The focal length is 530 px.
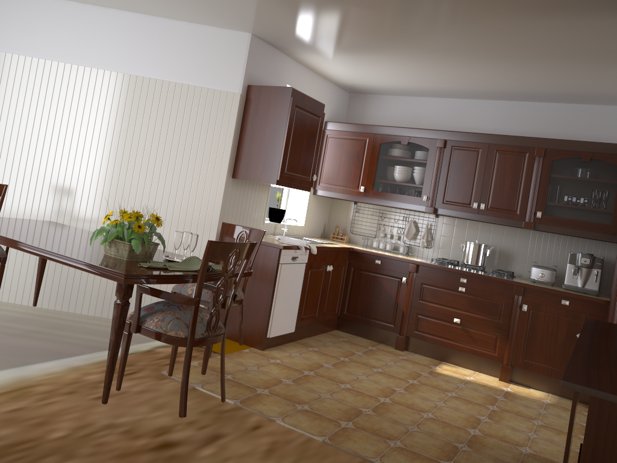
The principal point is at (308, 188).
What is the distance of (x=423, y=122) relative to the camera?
18.1 ft

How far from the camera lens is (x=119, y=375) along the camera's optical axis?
237 cm

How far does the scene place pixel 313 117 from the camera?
4.46 metres

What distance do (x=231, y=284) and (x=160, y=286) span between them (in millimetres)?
1391

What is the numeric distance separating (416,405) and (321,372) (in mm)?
700

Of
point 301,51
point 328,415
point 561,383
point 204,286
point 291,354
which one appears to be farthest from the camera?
point 301,51

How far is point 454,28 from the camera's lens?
349cm

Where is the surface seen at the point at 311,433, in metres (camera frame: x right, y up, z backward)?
(0.02, -1.25, -2.73)

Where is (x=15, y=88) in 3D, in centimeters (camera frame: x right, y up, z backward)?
(-233, 80, -424)

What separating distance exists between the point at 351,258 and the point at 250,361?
1689 mm

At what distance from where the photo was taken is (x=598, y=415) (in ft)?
7.20

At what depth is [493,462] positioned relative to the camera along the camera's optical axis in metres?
2.74

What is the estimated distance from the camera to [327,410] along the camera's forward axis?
3058 millimetres

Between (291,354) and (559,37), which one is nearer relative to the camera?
(559,37)

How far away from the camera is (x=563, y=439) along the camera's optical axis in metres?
3.24

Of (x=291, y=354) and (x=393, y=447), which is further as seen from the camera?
(x=291, y=354)

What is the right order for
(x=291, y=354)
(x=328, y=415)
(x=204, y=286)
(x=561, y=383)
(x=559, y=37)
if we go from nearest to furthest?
(x=561, y=383) < (x=204, y=286) < (x=328, y=415) < (x=559, y=37) < (x=291, y=354)

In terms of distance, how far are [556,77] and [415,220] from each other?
1.94 m

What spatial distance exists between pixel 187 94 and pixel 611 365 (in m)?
3.49

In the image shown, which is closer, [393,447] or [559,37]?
[393,447]

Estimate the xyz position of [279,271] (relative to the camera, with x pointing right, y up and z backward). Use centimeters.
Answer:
(-22, -63, -408)

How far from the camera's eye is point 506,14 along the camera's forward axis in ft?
10.3

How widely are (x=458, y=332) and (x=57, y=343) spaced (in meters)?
3.11
